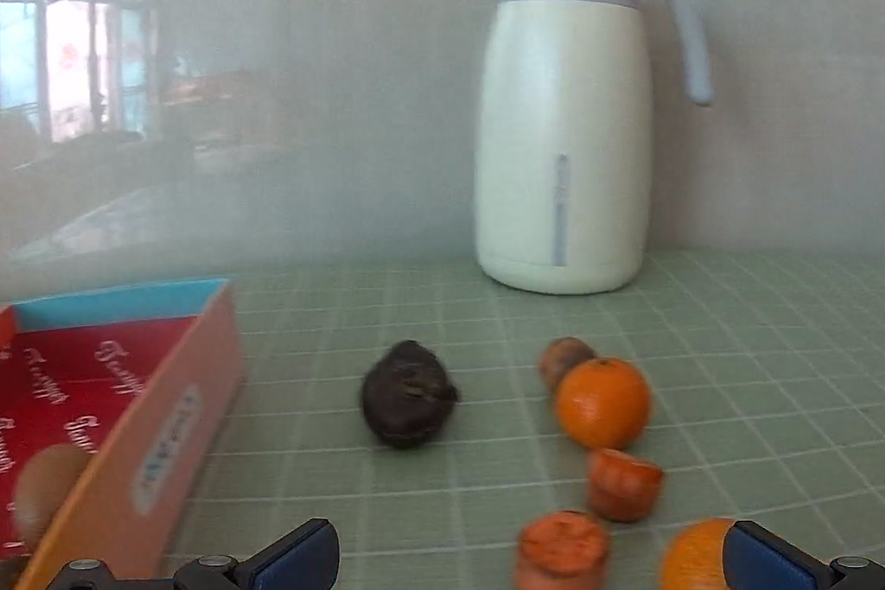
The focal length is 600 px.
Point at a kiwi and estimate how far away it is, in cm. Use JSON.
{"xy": [48, 486], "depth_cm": 15.3}
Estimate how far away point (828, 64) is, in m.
0.478
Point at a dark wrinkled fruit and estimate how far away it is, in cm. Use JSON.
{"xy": [407, 394], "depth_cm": 25.7}
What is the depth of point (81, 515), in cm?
13.3
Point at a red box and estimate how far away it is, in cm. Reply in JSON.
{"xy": [95, 422], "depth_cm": 25.8}
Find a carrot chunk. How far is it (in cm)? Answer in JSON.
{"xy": [563, 571], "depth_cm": 17.4}
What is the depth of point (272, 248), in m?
0.496
